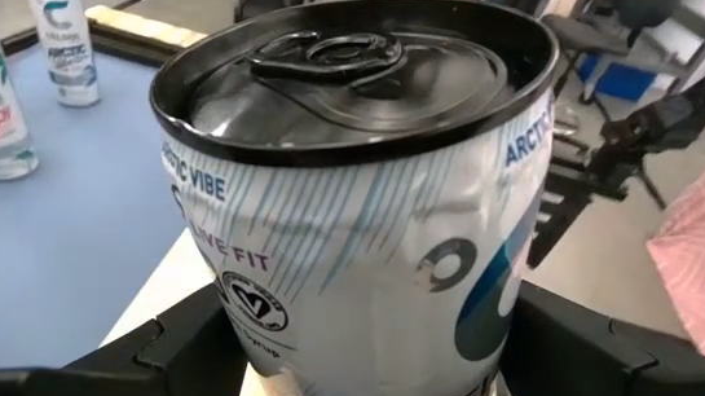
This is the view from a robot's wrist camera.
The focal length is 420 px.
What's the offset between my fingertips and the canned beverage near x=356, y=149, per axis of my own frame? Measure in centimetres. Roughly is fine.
I'd say 1 cm left, 5 cm up and 5 cm back.
